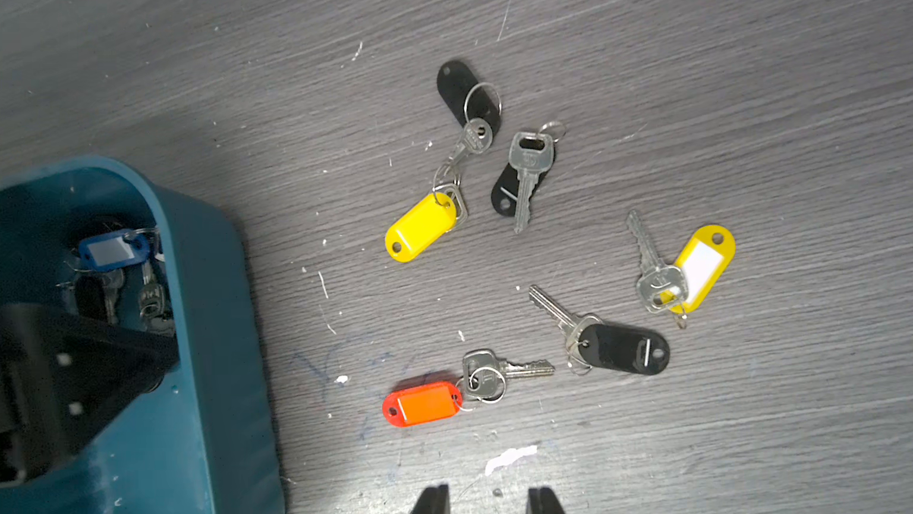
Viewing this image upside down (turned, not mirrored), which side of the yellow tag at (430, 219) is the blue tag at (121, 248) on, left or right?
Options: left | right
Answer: right
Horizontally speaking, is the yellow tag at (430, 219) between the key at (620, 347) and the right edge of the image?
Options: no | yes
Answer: no
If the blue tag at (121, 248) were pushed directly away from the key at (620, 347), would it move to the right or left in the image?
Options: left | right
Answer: left
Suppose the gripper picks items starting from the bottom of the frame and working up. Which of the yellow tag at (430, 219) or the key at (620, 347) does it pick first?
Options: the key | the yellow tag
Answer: the key
